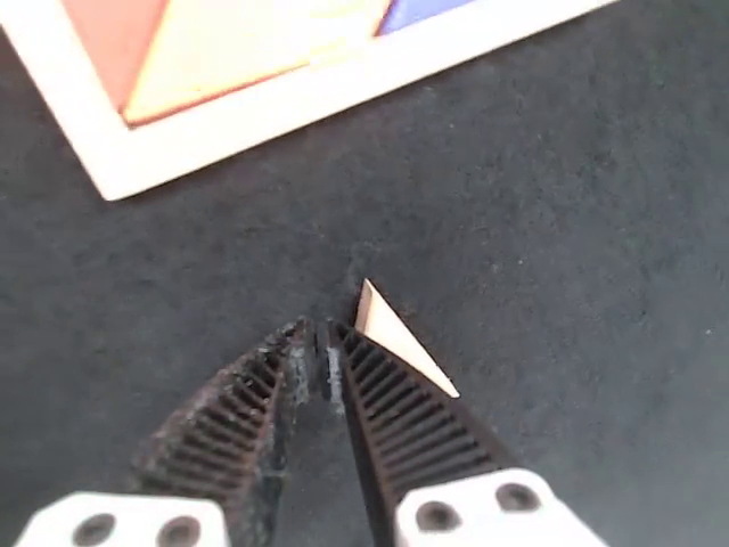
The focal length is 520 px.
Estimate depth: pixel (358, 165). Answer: About 122 millimetres.
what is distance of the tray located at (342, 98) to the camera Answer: About 112 millimetres.
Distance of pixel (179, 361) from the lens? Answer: About 126 millimetres.
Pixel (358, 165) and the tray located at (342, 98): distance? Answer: About 17 millimetres.
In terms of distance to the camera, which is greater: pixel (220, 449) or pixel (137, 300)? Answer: Pixel (137, 300).
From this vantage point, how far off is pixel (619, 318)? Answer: About 187 millimetres.
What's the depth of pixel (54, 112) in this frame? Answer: About 92 millimetres.
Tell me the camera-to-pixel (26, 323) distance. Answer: About 108 millimetres.
